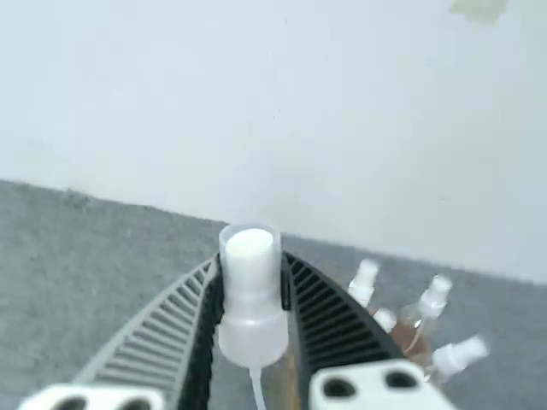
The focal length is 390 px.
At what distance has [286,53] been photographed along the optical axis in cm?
45.4

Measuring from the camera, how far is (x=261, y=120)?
1.653ft

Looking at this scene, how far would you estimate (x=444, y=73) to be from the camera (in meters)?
0.46

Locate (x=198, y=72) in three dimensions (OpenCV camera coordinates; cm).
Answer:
(-9.1, -16.6, 47.1)

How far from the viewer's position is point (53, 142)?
55.4cm

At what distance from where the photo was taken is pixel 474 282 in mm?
566

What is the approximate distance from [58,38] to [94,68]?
0.05 m

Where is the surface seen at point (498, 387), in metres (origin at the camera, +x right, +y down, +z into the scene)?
(0.260, 0.206, 0.443)

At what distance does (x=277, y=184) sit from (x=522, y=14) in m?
0.35

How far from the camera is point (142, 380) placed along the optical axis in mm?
78

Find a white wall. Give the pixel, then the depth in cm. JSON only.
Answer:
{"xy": [274, 102], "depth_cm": 49.2}

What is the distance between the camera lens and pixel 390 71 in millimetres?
461

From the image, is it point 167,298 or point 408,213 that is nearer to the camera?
point 167,298

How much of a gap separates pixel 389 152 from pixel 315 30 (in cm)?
19.1

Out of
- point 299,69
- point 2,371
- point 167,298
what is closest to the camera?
point 167,298

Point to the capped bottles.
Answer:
(432, 316)

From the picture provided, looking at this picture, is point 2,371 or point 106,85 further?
point 106,85

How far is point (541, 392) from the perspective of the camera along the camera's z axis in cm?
44.9

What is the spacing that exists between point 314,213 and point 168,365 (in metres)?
0.53
